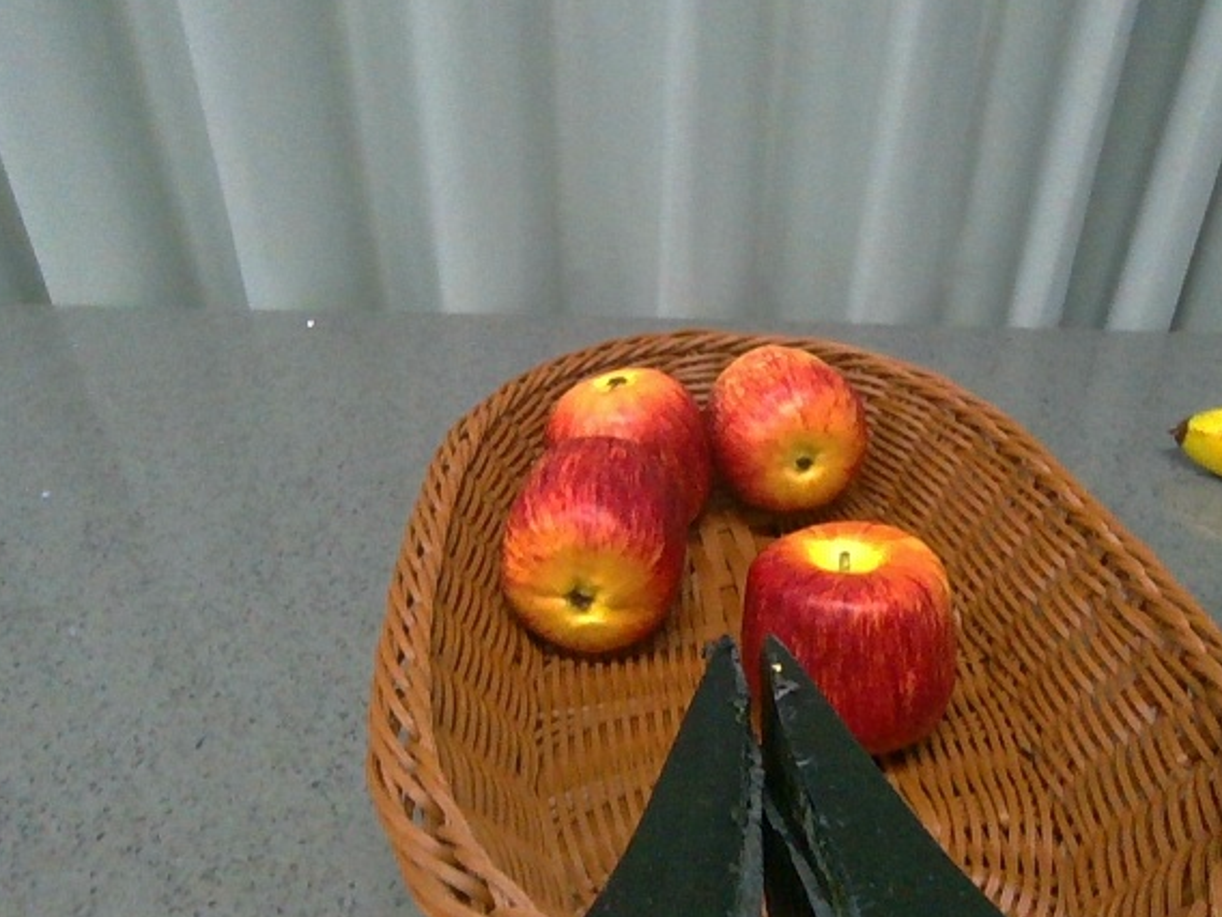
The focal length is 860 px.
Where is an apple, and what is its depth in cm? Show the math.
Position in the image: (853, 595)
Edges: (743, 638), (956, 638)
Apparent size = 956 - 743 = 213 px
Physical size ≈ 6.1 cm
Distance = focal length * physical size / apparent size = 860 * 6.1 / 213 = 24.6 cm
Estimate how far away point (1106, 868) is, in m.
0.23
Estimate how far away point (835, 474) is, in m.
0.35
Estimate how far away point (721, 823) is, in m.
0.07
